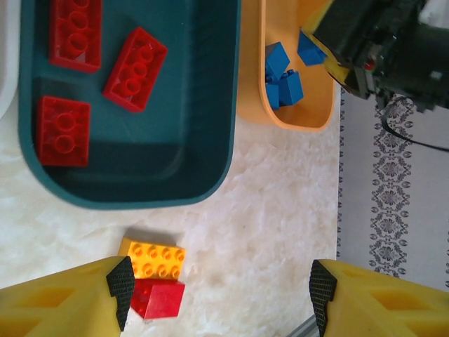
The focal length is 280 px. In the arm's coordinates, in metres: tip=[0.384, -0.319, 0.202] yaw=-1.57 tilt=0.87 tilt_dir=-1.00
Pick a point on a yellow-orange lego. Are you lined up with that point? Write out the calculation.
Yellow-orange lego: pixel (153, 258)
Going straight down, the gripper lands at: (63, 207)
Error right in the image ≈ 0.070 m
Error up in the image ≈ -0.053 m
Image right, in the arm's axes = (cos(yaw), sin(yaw)) = (cos(-1.57), sin(-1.57)) = (0.001, -1.000)
Image up, in the arm's axes = (-sin(yaw), cos(yaw)) = (1.000, 0.001)
Move = error right * image right + error up * image up = 0.070 * (0.001, -1.000) + (-0.053) * (1.000, 0.001) = (-0.053, -0.070) m
New position = tip + move = (0.384, -0.319) + (-0.053, -0.070) = (0.331, -0.389) m
Distance to move = sqrt((-0.053)^2 + (-0.070)^2) = 0.088 m
Lined up (within 0.02 m)? 0.088 >= 0.02, so no
